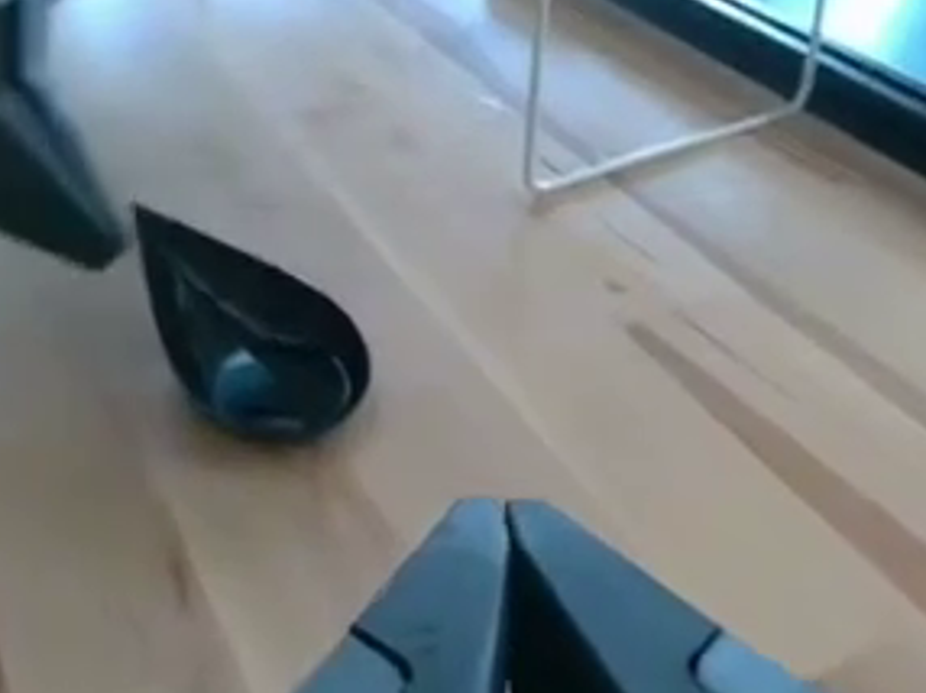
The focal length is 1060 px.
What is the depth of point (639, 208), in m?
0.35
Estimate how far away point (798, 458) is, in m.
0.26
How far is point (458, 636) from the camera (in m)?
0.07
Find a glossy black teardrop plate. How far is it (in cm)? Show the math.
Location: (270, 357)
Opposite edges: (150, 299), (359, 403)
Span in the image = sqrt((359 - 150)^2 + (403 - 299)^2) = 233 px
Actual span: about 6.4 cm
Depth = focal length * actual span / span in the image = 1060 * 6.4 / 233 = 29.1 cm
